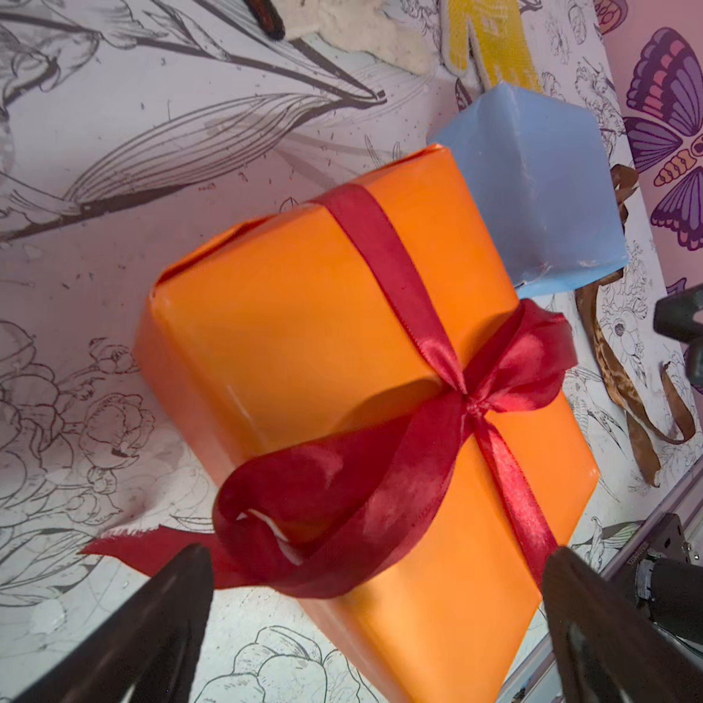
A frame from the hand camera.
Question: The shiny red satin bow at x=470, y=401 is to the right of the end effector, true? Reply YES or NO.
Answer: YES

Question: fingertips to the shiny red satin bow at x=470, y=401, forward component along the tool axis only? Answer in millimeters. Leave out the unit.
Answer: 61

